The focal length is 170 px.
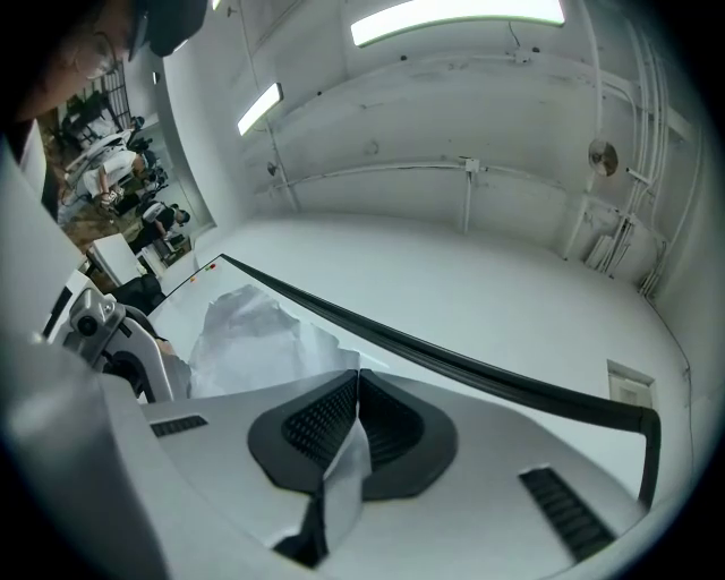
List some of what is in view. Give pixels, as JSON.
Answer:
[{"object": "paper", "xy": [341, 466]}]

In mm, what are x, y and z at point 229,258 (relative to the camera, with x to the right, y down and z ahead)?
(-512, -117, 558)

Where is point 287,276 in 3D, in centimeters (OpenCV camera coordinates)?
(-51.5, -8.4, 111.5)

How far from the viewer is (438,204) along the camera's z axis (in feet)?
3.992

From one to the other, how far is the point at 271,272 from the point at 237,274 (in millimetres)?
906

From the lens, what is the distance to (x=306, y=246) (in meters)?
1.415

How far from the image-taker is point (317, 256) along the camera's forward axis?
4.067 feet

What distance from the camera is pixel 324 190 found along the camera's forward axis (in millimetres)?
1835

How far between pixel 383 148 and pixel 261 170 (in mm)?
2312

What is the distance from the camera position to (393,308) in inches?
29.58

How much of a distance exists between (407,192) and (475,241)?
0.694 meters

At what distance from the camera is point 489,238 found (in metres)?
1.026

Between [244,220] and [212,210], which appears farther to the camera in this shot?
[244,220]

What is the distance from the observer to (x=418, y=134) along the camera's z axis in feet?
3.607

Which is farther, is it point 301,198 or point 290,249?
point 301,198

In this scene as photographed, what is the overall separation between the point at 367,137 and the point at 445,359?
6.431ft

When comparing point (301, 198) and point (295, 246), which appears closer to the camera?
point (295, 246)

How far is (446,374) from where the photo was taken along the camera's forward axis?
0.111 metres
